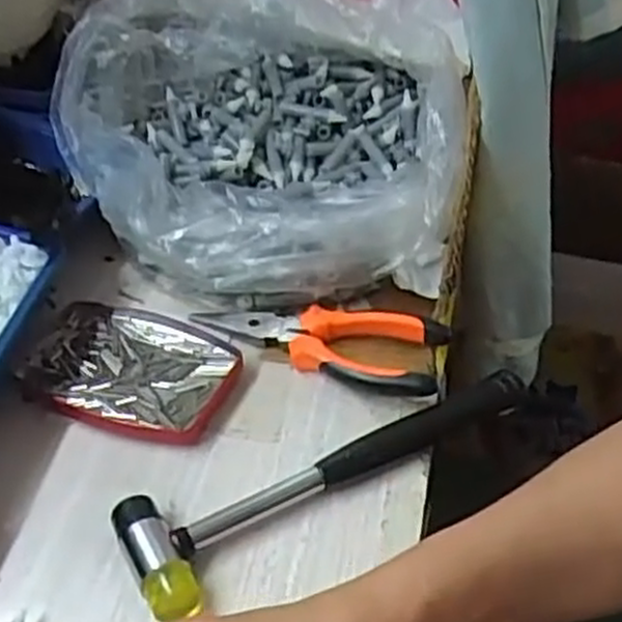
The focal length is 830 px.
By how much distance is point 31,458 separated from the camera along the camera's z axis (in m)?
0.467

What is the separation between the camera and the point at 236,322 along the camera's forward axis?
520mm

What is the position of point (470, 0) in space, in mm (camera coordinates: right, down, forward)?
(94, -183, 488)

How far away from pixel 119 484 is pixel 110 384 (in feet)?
0.215

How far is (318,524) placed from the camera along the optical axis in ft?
1.376

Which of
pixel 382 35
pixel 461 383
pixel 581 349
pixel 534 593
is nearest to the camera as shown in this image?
pixel 534 593

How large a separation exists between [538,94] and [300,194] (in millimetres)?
168

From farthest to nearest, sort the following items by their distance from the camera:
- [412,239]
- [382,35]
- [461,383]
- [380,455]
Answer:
[461,383] > [382,35] > [412,239] > [380,455]

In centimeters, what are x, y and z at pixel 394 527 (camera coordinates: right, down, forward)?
(4.3, 11.0, 42.2)

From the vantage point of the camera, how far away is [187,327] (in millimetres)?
512

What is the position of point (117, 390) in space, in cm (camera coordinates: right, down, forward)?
(-11.2, 4.6, 48.6)

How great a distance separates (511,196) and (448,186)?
76 millimetres

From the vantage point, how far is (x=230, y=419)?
1.552 feet

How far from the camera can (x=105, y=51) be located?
0.602 m

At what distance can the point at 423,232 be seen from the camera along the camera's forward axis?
48.8 centimetres

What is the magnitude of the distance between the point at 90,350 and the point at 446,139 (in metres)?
0.251

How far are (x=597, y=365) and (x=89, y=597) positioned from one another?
0.817m

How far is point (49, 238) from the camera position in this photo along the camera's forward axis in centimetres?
50.1

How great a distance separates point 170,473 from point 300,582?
9.5 centimetres

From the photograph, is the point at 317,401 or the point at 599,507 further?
the point at 317,401

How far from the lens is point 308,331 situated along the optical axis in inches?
19.87

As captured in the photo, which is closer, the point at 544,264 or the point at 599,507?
the point at 599,507

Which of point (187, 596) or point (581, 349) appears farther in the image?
point (581, 349)
